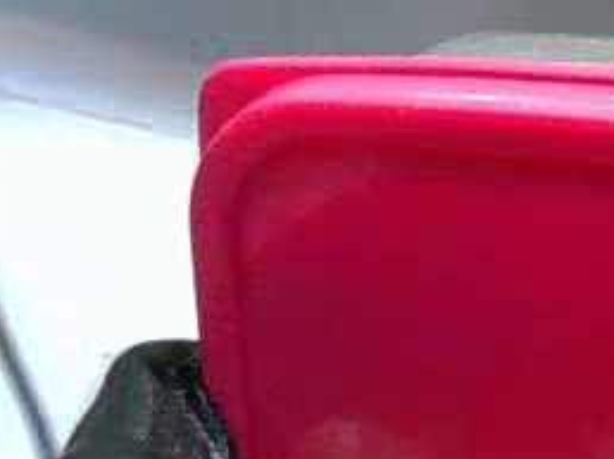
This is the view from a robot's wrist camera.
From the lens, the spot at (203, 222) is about 3.2 inches away.
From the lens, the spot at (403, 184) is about 2.9 inches away.
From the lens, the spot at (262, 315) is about 3.2 inches away.
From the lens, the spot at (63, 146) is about 21.8 inches away.
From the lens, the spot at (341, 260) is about 3.1 inches away.
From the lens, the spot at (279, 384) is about 3.2 inches away.
